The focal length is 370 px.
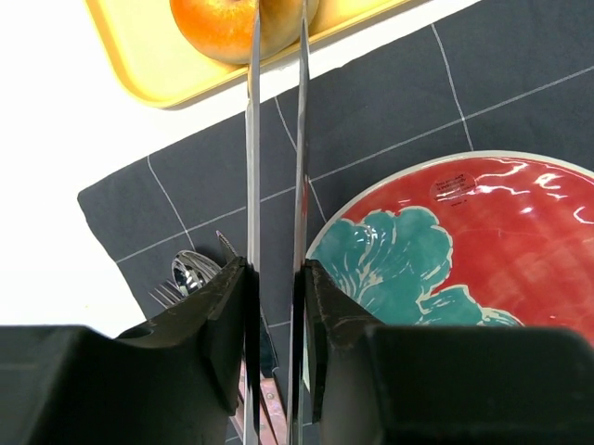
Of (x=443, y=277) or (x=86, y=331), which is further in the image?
(x=443, y=277)

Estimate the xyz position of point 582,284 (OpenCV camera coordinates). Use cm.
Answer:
(16.7, 3.3, 20.5)

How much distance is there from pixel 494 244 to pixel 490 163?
1.98 inches

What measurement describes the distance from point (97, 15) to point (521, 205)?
0.924 ft

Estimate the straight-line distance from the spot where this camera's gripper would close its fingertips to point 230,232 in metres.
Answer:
0.11

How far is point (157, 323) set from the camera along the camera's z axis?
0.272ft

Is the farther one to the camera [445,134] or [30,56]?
[30,56]

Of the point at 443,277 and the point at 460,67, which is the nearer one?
the point at 460,67

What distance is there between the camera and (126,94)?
24.8 cm

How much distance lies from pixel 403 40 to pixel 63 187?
0.26 metres

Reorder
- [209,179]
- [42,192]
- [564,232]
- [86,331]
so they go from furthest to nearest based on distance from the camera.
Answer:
[42,192] > [209,179] > [564,232] > [86,331]

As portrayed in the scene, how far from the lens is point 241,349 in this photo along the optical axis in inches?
4.77

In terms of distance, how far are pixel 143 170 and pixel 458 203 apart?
0.21 metres

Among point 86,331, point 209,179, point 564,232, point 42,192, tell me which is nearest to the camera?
point 86,331

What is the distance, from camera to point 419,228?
0.708 feet

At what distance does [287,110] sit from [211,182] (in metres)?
0.07

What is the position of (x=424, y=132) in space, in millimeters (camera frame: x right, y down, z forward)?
(79, -55, 212)

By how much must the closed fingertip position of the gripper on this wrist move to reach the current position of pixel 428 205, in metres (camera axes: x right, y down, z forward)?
(0.085, -0.029, 0.059)

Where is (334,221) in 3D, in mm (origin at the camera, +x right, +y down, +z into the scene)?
(26, -3, 213)

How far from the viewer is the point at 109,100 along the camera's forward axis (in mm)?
253

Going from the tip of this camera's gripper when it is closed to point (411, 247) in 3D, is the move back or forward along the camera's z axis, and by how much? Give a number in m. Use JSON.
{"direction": "forward", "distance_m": 0.072}

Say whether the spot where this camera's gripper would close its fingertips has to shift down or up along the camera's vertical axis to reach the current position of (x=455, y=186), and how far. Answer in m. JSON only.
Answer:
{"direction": "up", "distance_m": 0.038}

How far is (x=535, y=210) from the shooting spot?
197 mm

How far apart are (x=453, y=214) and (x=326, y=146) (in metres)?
0.09

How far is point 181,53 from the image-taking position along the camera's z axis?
0.23 meters

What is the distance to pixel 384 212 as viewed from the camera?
0.696ft

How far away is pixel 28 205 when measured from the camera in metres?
0.29
